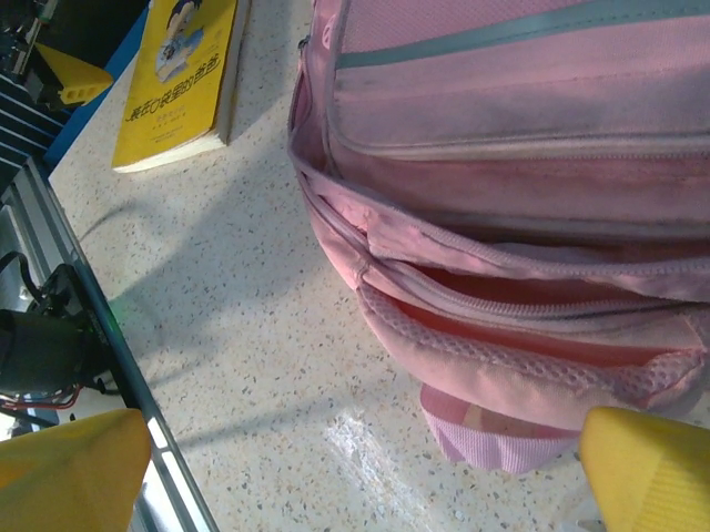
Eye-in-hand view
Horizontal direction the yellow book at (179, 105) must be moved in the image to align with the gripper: right.
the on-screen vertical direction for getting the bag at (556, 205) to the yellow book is up
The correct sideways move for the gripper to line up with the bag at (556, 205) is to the right.
